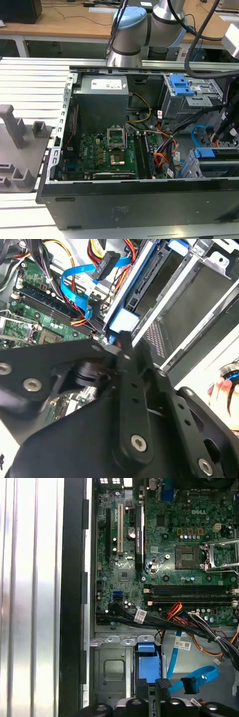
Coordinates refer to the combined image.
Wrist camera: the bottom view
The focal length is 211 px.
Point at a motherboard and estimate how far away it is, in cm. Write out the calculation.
Location: (182, 547)
Edge pixels: (166, 612), (168, 498)
Size in pixels = sqrt((168 - 166)^2 + (612 - 498)^2) = 114 px
Actual size: about 20.5 cm
Distance from the camera = focal length * actual size / size in pixels = 211 * 20.5 / 114 = 37.9 cm
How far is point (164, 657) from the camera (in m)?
0.222
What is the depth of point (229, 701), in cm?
36.3
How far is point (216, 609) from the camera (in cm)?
35.3
